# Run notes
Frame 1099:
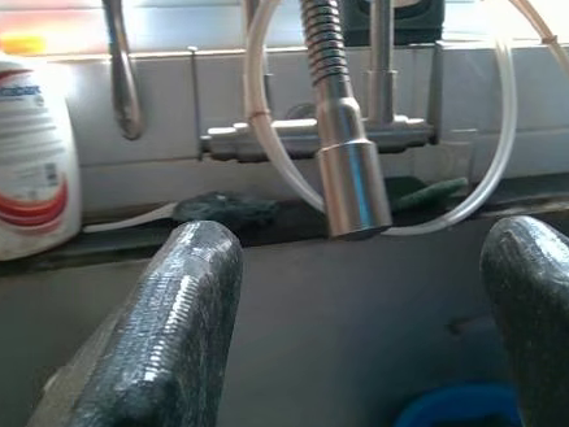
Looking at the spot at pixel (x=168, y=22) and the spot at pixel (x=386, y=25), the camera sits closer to the spot at pixel (x=386, y=25).
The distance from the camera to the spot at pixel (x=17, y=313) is 36.6 cm.
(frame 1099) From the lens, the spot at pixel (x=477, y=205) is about 41.0 cm away.
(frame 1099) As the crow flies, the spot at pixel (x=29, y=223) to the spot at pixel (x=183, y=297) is 32.6 cm.
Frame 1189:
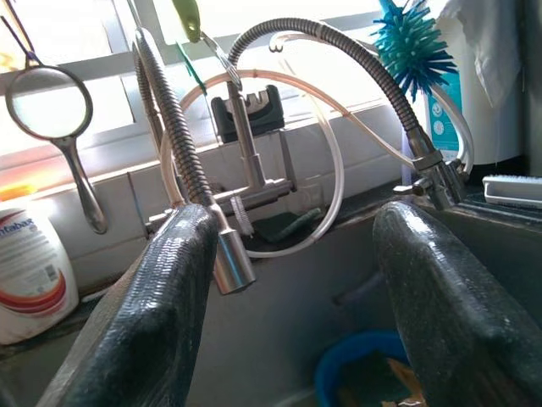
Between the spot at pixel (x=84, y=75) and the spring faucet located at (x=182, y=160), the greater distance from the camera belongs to the spot at pixel (x=84, y=75).
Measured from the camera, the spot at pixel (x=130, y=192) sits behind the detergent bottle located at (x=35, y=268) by 6.9 cm.
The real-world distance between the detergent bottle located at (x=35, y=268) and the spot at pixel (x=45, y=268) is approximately 0.9 cm.
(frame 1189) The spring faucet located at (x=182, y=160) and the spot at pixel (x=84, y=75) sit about 25.9 cm from each other.
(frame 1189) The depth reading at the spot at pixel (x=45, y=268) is 34.3 cm.
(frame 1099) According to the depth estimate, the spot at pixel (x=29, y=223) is 36.0 cm from the camera.
